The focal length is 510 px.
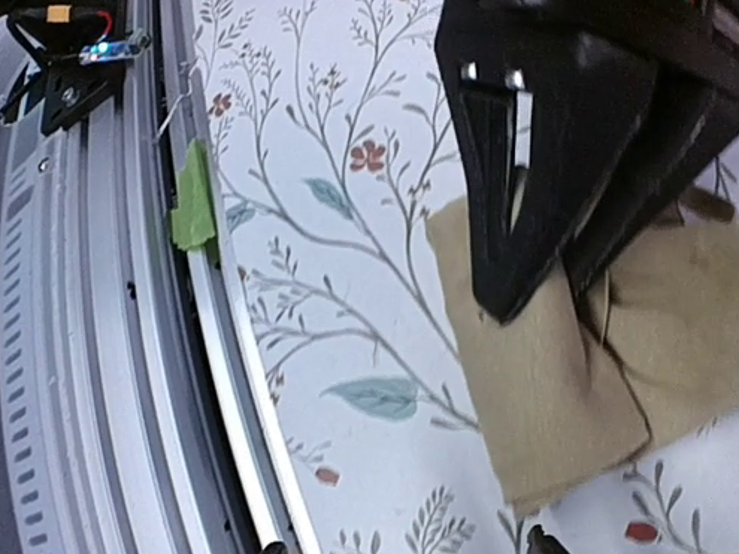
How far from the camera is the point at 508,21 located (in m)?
0.101

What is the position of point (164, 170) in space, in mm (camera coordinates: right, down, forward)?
(-111, -58, 259)

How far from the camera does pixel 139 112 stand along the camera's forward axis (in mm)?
266

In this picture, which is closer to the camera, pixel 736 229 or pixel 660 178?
pixel 660 178

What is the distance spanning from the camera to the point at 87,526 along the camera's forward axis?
18.5cm

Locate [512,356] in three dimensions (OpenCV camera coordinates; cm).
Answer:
(3.6, 2.0, 12.5)

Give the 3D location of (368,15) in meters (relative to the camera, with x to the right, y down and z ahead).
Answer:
(-0.002, -0.129, 0.229)

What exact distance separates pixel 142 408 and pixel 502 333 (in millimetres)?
154

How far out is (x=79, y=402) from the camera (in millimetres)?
208

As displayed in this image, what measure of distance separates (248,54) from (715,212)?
0.747 ft

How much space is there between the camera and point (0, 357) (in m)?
0.239

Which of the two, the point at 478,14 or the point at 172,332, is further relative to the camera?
the point at 172,332

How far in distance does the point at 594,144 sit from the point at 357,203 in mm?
112

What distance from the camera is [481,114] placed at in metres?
0.128

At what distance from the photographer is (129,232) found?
235 millimetres

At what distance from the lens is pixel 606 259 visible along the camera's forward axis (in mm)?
123

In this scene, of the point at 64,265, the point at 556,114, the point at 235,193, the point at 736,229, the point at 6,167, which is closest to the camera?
the point at 556,114

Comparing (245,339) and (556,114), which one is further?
(245,339)

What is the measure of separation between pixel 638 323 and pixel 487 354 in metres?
0.050

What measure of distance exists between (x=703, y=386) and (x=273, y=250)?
160mm

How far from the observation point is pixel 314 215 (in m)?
0.198

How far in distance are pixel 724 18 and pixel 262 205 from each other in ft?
0.580

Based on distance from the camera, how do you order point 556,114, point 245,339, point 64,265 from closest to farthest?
1. point 556,114
2. point 245,339
3. point 64,265
